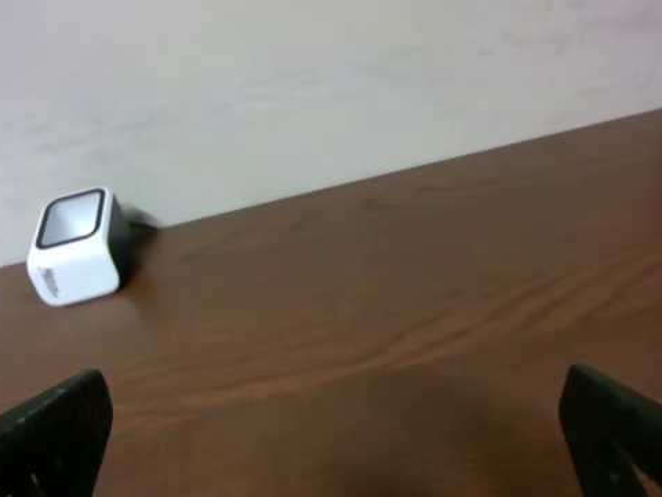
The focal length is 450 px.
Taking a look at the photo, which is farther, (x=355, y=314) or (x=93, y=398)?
(x=355, y=314)

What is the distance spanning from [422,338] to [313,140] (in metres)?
0.331

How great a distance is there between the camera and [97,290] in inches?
18.69

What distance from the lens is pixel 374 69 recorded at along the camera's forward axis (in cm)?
54.4

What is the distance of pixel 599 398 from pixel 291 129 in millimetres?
526

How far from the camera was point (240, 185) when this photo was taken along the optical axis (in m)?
0.597

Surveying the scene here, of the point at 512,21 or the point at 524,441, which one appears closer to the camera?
the point at 524,441

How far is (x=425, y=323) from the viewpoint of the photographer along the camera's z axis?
34.9 cm

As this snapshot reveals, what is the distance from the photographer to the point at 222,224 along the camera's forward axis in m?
0.578

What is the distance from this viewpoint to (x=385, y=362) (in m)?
0.324

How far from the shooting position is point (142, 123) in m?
0.541

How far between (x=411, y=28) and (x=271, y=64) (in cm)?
17.2

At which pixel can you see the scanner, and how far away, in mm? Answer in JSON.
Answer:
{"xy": [73, 247], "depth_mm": 455}

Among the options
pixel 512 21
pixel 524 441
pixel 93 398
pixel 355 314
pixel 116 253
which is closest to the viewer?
pixel 93 398

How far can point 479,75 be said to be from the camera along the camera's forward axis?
0.562 m

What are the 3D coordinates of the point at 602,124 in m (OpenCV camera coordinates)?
(0.371, -0.169, 0.607)

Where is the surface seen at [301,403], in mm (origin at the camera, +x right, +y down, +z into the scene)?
(-20, 106, 307)

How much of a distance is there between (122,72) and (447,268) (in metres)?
0.423
